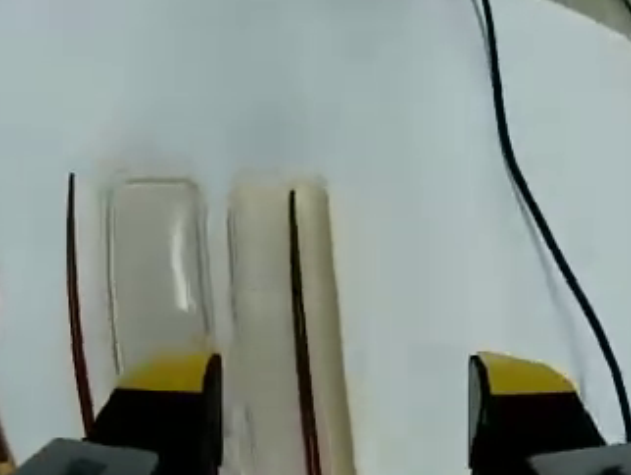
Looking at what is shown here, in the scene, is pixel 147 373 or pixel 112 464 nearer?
pixel 112 464

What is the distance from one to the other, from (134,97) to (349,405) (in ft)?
0.725

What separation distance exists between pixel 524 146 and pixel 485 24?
13.0cm

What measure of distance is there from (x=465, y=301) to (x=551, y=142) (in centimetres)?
17.6

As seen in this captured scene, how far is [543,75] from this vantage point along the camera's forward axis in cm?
33.8

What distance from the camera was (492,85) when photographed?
309 millimetres

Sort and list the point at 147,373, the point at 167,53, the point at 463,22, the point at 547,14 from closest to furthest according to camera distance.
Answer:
the point at 147,373
the point at 167,53
the point at 463,22
the point at 547,14

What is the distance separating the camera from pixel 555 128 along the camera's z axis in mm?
323

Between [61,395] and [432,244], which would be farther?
[432,244]

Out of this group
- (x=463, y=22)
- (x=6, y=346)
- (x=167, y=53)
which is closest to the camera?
(x=6, y=346)

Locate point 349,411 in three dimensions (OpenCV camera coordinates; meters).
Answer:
(0.018, 0.099, 0.221)

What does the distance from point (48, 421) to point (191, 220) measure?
143 mm

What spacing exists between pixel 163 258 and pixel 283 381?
9.0 centimetres

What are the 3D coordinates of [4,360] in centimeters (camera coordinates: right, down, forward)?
(-16.9, 7.5, 17.4)

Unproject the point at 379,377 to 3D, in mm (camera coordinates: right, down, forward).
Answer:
(36, 82, 230)

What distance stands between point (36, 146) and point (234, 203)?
12.8cm

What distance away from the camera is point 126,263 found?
0.674ft

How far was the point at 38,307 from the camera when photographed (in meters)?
0.187

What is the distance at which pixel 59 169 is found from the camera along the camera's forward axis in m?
0.205

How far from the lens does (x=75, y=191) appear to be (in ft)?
0.676

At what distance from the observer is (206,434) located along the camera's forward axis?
84mm

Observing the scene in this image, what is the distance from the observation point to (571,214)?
0.302m

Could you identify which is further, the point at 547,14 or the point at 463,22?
the point at 547,14
